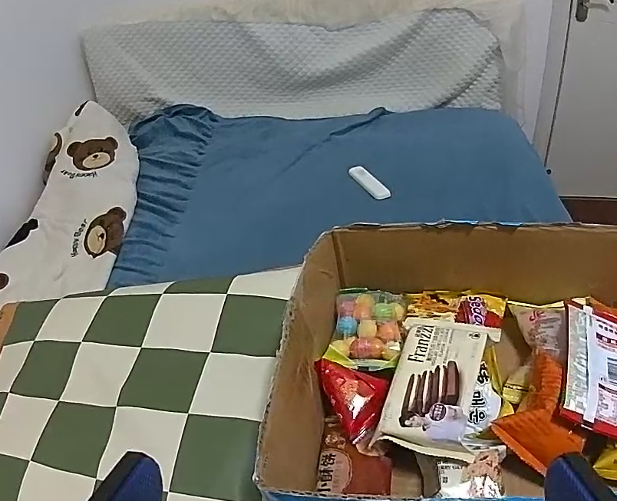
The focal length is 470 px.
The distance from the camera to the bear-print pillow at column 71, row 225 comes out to 115.7 cm.
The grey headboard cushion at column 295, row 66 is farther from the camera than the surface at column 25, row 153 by 30.3 cm.
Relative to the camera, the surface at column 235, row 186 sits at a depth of 131.1 cm.
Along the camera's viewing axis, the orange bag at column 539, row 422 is 28.4 cm out.
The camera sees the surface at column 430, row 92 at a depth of 154.5 cm.
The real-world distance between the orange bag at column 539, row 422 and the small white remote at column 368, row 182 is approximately 103.1 cm.
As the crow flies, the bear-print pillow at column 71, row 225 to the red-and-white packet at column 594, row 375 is 122.0 cm.
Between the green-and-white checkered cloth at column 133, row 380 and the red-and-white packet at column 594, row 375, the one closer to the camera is the red-and-white packet.
